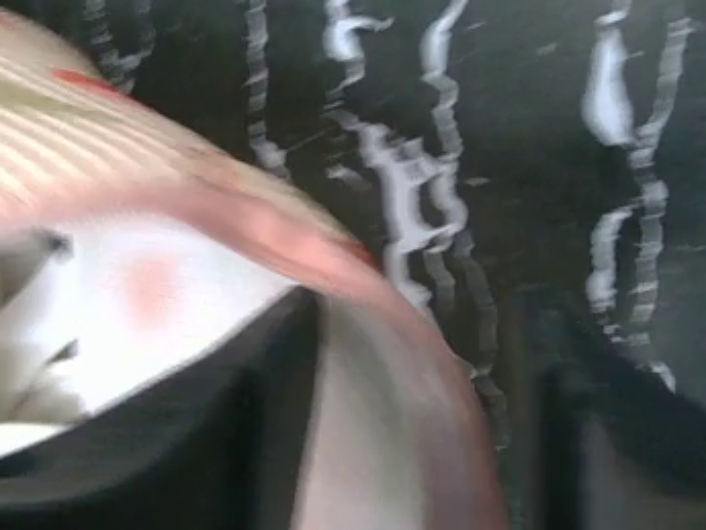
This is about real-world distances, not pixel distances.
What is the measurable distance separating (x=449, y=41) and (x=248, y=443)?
14.4 cm

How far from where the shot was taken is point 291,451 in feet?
0.39

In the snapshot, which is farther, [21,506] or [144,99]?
[144,99]

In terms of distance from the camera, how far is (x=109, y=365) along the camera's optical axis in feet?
0.89

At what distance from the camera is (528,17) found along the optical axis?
20.6 centimetres

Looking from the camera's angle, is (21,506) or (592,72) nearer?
(21,506)

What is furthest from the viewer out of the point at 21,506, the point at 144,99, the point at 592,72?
the point at 144,99

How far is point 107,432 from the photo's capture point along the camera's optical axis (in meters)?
0.09

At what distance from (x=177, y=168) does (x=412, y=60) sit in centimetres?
11.1

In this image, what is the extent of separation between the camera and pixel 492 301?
0.757 feet

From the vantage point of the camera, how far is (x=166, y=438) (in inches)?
3.31

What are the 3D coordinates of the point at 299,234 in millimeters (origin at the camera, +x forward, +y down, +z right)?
(127, -5, -7)

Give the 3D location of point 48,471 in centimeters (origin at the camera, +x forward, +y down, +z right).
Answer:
(7.6, 1.6, -2.4)

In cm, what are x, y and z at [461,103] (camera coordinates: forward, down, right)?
(21.9, -4.0, 2.8)

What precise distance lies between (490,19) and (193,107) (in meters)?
0.09

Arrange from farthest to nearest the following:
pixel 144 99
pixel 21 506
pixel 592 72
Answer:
pixel 144 99 → pixel 592 72 → pixel 21 506

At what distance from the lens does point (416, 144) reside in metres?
0.23

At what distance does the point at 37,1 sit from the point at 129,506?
228mm

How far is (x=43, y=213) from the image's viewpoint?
0.12m

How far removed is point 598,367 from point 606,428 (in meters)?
0.02

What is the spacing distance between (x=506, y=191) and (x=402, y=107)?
0.03m

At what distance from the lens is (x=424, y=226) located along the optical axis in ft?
0.76
